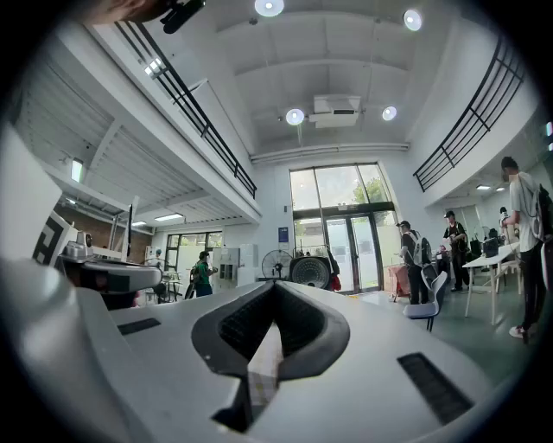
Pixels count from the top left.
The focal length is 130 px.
<question>Not the pixel distance, the real one: how far is pixel (x=296, y=235) from pixel (x=177, y=154)?</question>
<answer>350 cm</answer>
<question>Pixel (x=222, y=140) is how far from the camera?</question>
<answer>248 cm</answer>
<question>distance camera pixel (x=296, y=235)</question>
<answer>395 cm</answer>
